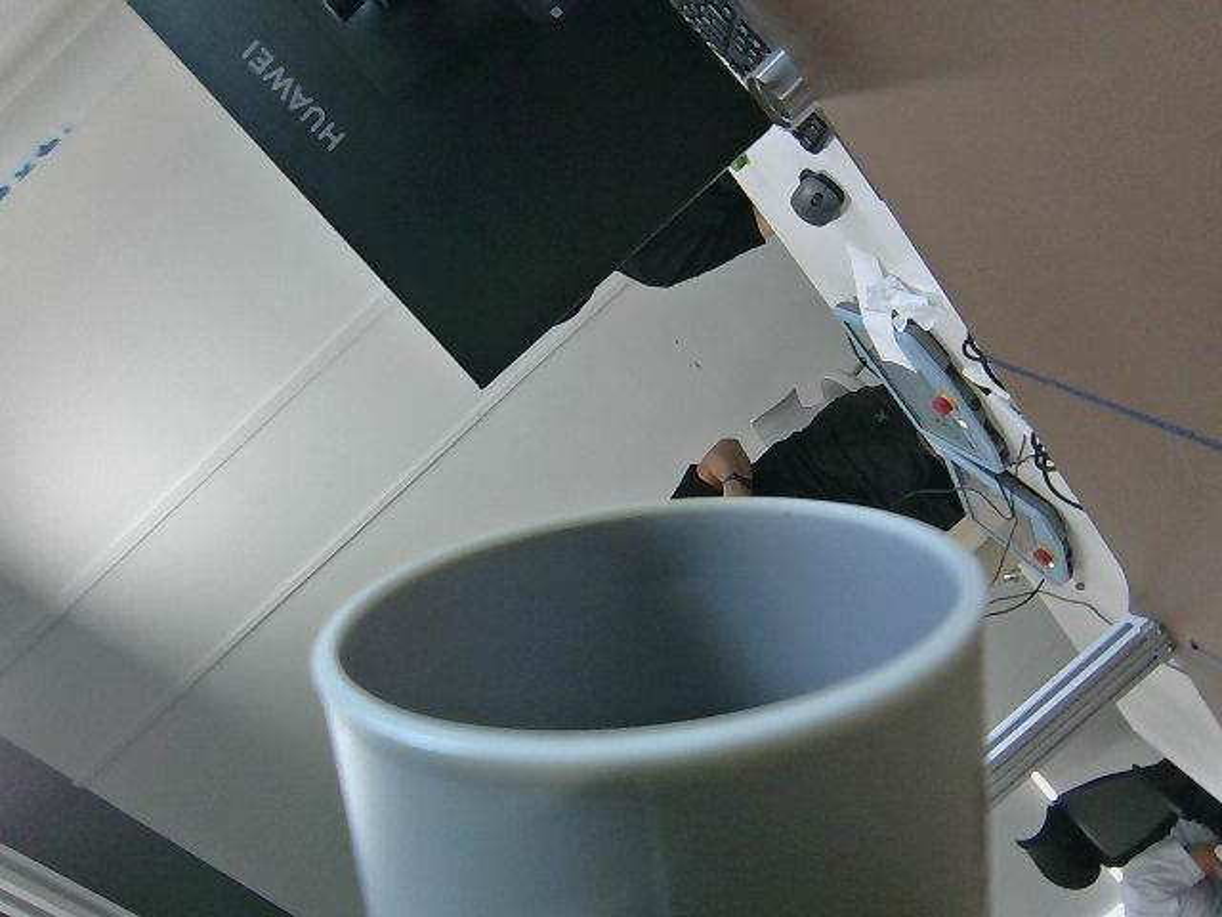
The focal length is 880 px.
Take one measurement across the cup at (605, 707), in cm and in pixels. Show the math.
Actual span ≈ 7.5 cm
Endpoints: (325, 707), (980, 707)
Span in the image = 980 − 325 = 655 px
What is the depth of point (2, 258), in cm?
236.1
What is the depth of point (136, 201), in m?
2.376
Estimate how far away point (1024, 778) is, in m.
0.953
